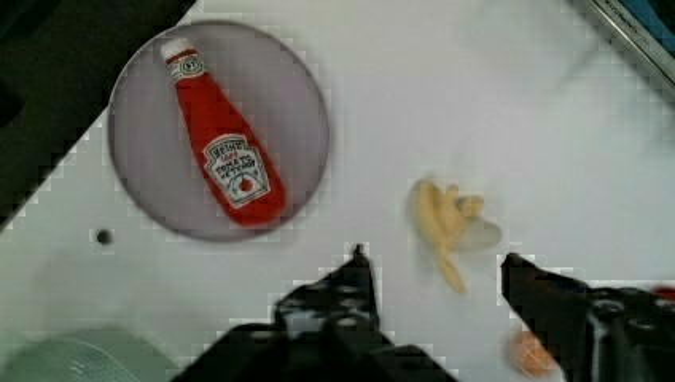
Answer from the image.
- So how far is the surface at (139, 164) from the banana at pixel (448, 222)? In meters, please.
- roughly 0.335 m
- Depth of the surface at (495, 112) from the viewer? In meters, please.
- I'd estimate 0.543 m.
